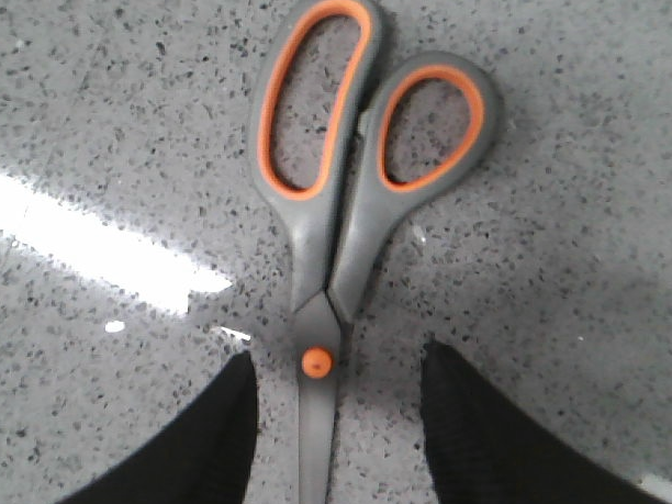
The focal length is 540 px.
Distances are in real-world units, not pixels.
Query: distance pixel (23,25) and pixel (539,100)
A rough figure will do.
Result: About 0.17 meters.
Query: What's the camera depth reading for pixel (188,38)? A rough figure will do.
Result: About 0.18 meters.
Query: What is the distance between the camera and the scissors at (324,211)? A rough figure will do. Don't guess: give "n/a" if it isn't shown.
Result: About 0.17 meters.
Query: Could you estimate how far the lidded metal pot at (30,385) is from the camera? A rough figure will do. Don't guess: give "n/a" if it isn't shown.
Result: n/a
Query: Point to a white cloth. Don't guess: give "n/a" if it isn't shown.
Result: n/a
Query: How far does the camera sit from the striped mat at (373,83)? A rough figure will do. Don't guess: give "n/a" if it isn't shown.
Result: n/a
